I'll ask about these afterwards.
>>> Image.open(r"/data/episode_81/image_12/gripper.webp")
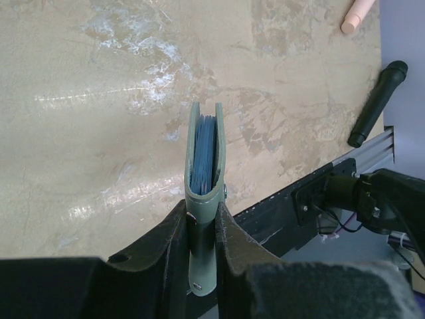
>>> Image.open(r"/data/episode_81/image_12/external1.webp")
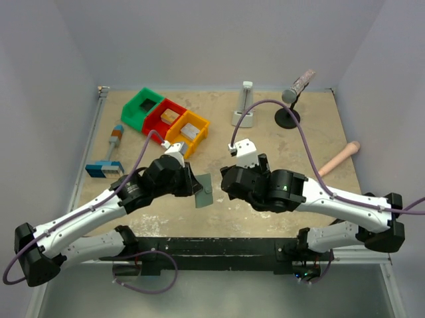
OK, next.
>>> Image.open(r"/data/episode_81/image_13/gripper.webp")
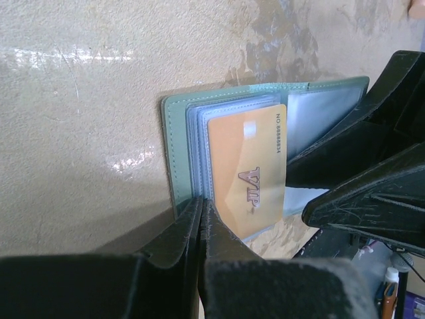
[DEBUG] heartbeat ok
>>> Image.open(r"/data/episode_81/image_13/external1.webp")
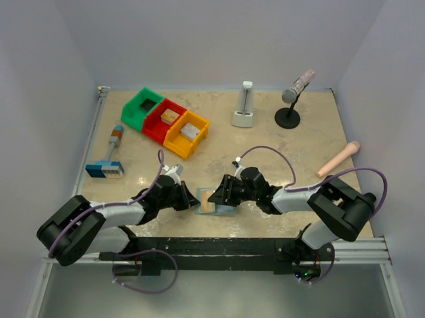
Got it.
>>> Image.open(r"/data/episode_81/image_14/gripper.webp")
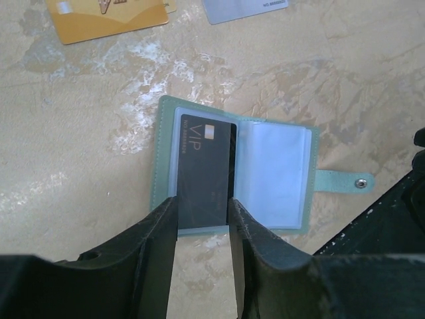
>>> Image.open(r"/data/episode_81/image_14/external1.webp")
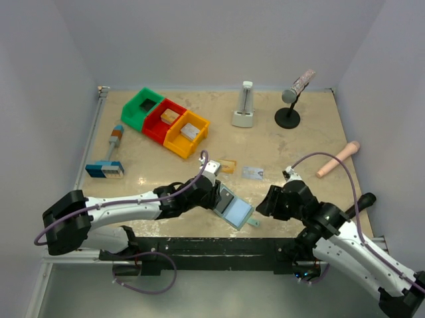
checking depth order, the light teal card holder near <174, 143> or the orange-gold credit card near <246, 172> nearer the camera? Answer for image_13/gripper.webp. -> The light teal card holder
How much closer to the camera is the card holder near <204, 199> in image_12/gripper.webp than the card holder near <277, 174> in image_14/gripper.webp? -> 12.1 cm
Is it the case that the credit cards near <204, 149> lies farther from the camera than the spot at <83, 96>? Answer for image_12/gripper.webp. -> No
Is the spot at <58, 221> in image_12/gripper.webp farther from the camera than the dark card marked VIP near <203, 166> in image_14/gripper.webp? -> Yes
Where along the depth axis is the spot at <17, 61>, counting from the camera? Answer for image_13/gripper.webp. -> About 8.5 cm
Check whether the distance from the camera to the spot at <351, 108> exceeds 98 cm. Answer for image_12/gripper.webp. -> No
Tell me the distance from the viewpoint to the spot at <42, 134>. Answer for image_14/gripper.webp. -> About 18.8 cm
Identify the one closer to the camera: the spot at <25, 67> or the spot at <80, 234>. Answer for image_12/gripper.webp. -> The spot at <25, 67>
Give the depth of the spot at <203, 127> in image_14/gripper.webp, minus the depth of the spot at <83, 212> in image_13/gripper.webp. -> 9.1 cm
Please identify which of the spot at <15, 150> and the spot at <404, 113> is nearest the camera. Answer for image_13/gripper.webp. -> The spot at <15, 150>
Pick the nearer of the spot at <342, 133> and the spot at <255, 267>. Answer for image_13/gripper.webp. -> The spot at <255, 267>
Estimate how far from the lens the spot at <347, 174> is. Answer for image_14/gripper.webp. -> About 26.5 cm
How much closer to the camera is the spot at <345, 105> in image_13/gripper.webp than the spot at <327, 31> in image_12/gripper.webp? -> 28.8 cm
